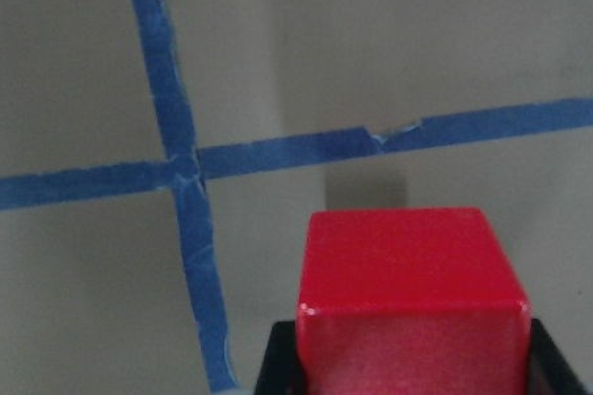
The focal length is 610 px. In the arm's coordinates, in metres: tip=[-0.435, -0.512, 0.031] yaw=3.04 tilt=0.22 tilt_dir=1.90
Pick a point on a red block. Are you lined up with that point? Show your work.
Red block: pixel (413, 312)
Going straight down, the gripper lands at: (404, 352)
Error right in the image ~ -0.002 m
Error up in the image ~ 0.030 m
Image right, in the arm's axes = (cos(yaw), sin(yaw)) = (cos(3.04), sin(3.04)) = (-0.995, 0.101)
Image up, in the arm's axes = (-sin(yaw), cos(yaw)) = (-0.101, -0.995)
Move = error right * image right + error up * image up = -0.002 * (-0.995, 0.101) + 0.030 * (-0.101, -0.995) = (-0.001, -0.030) m
Goal = tip + move = (-0.435, -0.512) + (-0.001, -0.030) = (-0.436, -0.542) m
Length of the move = sqrt((-0.001)**2 + (-0.030)**2) = 0.030 m
Lined up (within 0.02 m)? 0.030 >= 0.02, so no
